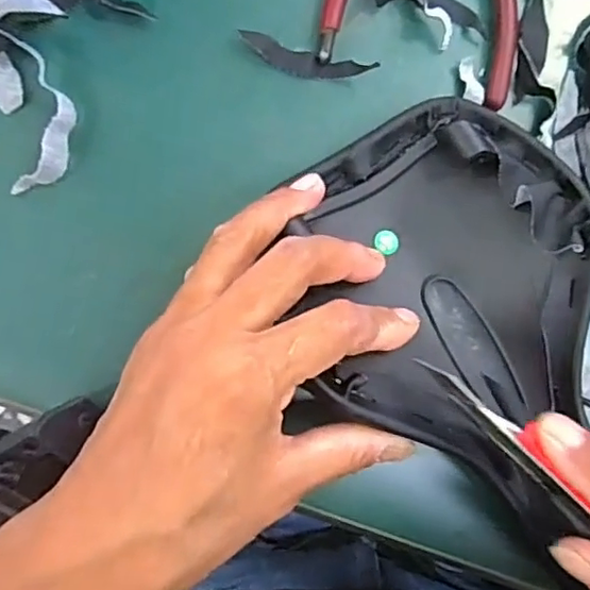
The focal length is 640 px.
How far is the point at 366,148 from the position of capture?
0.256m

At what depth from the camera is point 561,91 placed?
0.271 meters

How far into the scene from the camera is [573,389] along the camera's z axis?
9.69 inches

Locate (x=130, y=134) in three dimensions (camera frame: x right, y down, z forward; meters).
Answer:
(-0.068, -0.068, 0.274)

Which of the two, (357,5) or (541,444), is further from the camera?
(357,5)

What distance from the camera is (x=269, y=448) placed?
7.82 inches

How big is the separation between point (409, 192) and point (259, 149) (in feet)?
0.220

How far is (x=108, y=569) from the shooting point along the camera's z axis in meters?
0.188

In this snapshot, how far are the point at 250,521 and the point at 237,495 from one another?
1.3 centimetres

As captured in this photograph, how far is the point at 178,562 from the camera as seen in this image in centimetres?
19.0

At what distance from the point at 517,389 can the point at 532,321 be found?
0.030 meters

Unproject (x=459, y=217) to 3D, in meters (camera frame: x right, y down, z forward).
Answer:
(0.069, -0.033, 0.256)

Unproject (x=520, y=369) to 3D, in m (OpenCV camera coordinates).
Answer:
(0.092, 0.030, 0.252)

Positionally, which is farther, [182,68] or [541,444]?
[182,68]

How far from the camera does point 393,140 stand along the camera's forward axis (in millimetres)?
260

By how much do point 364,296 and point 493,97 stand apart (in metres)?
0.105

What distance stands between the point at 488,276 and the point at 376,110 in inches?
3.42

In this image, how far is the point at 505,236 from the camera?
0.818 ft

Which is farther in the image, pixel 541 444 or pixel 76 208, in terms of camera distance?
pixel 76 208

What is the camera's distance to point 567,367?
245 mm
